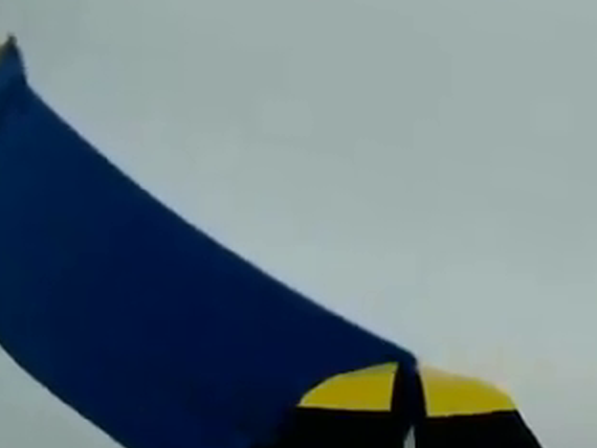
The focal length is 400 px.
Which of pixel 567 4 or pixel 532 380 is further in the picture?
pixel 567 4

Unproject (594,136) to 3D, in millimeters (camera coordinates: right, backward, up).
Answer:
(157, -173, 46)

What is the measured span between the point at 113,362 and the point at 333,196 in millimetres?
122

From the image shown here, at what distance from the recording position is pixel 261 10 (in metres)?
0.265

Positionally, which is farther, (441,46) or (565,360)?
(441,46)

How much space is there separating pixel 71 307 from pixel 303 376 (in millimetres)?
113

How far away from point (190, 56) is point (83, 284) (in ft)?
0.516

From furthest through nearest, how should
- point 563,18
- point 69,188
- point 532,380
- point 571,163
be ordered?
point 563,18, point 69,188, point 571,163, point 532,380

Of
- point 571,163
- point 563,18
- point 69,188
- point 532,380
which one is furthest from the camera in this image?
point 563,18

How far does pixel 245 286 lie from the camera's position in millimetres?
161

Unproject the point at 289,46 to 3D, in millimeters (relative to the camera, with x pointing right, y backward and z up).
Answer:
(-10, -237, 108)

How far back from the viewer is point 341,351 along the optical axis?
14.0cm

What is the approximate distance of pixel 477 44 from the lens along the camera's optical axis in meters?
0.219

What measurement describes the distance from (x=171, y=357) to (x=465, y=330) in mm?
115

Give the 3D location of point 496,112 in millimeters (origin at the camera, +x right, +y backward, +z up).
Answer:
(103, -190, 59)

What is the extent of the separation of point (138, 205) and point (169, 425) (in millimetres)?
101

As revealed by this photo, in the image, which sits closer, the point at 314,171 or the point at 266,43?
the point at 314,171

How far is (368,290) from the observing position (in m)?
0.155

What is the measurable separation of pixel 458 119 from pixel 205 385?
0.170 metres

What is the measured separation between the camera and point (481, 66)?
0.208 m

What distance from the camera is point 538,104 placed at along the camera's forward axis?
0.618 ft

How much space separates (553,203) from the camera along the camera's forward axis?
0.520ft

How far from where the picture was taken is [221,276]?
0.165 metres
